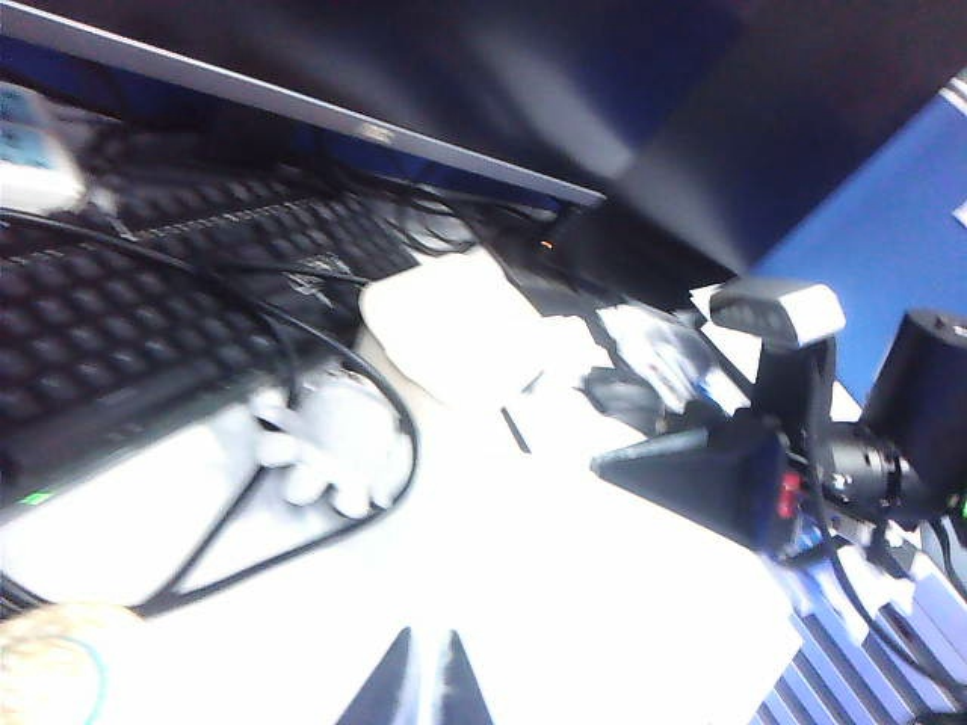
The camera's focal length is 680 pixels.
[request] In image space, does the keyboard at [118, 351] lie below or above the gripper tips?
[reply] Above.
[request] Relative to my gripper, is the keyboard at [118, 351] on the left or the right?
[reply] Left.
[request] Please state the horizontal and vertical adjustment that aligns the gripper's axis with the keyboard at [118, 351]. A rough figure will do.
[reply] Left 18 cm and down 8 cm.
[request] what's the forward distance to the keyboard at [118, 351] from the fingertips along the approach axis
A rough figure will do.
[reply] 24 cm.
